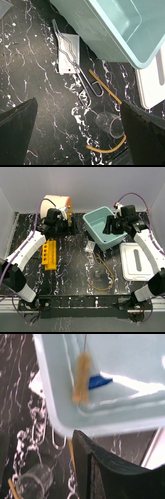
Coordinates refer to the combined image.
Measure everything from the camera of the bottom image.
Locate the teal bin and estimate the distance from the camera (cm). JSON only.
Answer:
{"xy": [134, 419], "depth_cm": 23.0}

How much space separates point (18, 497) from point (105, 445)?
236mm

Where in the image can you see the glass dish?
(34, 483)

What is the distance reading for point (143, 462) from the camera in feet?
1.187

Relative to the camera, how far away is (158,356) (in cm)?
33.9

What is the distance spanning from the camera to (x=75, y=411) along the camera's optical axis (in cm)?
31.1

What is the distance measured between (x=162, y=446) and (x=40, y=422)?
0.231 m

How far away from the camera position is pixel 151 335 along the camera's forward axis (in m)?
0.337

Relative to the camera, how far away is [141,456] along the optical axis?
36.7cm

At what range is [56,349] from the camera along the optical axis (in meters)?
0.274

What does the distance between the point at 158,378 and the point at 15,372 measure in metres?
0.279

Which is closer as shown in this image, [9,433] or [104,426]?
[104,426]

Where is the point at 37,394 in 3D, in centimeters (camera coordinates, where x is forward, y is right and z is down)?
(38.8, -9.7, -4.8)

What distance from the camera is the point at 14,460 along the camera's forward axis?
1.361 feet

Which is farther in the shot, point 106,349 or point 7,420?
point 7,420

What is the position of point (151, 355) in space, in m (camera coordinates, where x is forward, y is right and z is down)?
(0.340, 0.115, -0.104)

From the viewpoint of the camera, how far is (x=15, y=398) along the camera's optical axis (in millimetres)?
397

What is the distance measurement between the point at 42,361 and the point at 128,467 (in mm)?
187

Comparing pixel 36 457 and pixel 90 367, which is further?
pixel 36 457
